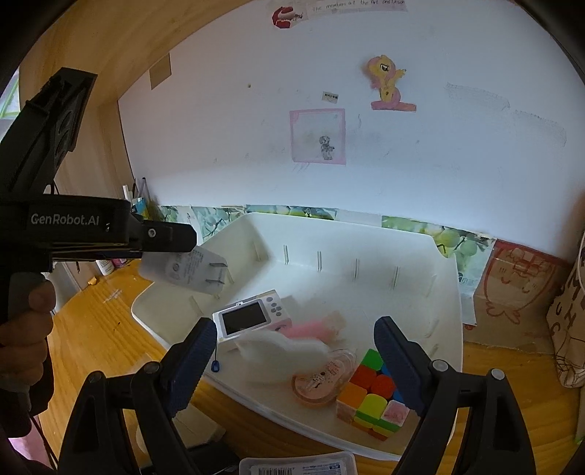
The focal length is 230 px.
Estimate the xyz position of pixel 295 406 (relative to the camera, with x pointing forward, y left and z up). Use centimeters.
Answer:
(17.8, 0.1, -13.8)

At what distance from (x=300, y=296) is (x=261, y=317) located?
0.241 ft

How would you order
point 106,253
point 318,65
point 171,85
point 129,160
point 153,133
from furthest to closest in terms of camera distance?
1. point 129,160
2. point 153,133
3. point 171,85
4. point 318,65
5. point 106,253

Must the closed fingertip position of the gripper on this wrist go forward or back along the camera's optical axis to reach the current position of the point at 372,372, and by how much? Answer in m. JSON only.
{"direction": "forward", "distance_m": 0.019}

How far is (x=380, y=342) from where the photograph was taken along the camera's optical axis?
99 mm

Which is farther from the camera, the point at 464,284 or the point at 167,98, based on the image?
the point at 167,98

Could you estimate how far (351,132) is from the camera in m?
0.219

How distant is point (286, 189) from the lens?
30.0 cm

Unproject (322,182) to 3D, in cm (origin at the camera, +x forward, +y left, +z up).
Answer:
(27.1, -3.3, 9.6)

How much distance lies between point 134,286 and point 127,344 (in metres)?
0.161

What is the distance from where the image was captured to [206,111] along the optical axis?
0.281m

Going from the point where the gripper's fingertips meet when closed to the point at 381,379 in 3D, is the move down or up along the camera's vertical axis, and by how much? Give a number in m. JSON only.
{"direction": "down", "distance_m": 0.053}

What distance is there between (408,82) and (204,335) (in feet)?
0.897

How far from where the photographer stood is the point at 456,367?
0.109m

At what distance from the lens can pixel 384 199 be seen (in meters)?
0.245

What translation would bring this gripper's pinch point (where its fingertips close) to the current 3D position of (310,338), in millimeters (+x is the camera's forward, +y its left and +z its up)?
(113, -15, -54)

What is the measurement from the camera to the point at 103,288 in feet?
1.251

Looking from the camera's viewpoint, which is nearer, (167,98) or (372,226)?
(372,226)

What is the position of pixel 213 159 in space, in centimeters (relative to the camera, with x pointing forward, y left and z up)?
(32.8, 13.5, 16.2)

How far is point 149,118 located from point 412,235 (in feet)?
1.772

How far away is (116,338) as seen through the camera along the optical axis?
259mm

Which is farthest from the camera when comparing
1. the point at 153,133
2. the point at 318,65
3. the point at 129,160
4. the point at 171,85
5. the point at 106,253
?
the point at 129,160

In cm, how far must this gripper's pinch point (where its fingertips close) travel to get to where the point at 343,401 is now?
7.1

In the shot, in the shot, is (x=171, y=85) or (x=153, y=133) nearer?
(x=171, y=85)

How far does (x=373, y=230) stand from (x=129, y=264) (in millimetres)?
545

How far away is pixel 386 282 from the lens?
296mm
